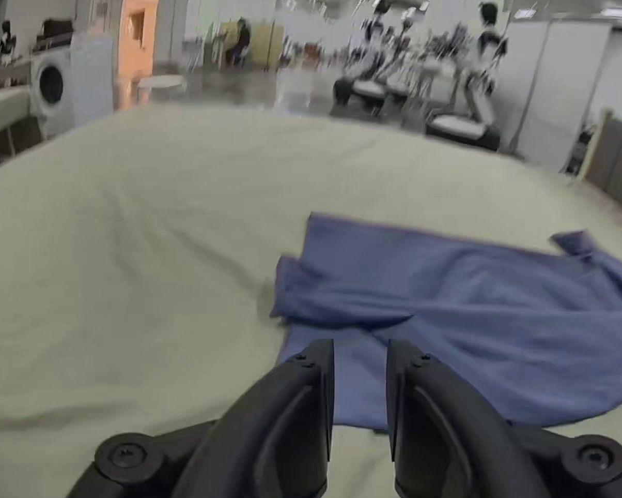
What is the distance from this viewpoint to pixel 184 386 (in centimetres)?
19.6

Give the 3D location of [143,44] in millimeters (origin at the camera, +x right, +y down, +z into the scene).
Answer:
(-4387, -4749, 5337)

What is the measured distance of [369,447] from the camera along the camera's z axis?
171 millimetres

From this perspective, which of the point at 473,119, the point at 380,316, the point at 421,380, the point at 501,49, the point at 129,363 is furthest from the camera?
the point at 473,119

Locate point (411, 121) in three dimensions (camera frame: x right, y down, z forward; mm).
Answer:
(1312, -1701, 3494)

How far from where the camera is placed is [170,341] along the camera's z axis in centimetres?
22.5

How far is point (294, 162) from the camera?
0.558m

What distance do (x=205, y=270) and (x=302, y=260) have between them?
0.104 meters

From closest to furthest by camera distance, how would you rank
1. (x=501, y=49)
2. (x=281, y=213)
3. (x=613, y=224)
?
(x=281, y=213) < (x=613, y=224) < (x=501, y=49)

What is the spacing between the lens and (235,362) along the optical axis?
8.61 inches

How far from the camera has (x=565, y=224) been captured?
48.8 centimetres

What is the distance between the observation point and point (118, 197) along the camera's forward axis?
0.392 meters

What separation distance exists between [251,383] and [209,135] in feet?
1.995

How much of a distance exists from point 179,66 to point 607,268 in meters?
7.817

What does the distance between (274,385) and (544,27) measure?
414.5 centimetres

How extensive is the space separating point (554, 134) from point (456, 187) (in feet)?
9.373

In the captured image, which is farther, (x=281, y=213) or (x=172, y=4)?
(x=172, y=4)

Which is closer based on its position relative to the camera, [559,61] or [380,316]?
[380,316]

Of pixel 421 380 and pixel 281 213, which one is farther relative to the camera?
pixel 281 213

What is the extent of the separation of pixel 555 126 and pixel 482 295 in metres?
3.163

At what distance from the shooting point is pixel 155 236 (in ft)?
1.086

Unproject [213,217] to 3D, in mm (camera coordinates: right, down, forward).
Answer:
(-130, -39, 376)

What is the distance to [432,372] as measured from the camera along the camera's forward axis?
0.076 metres
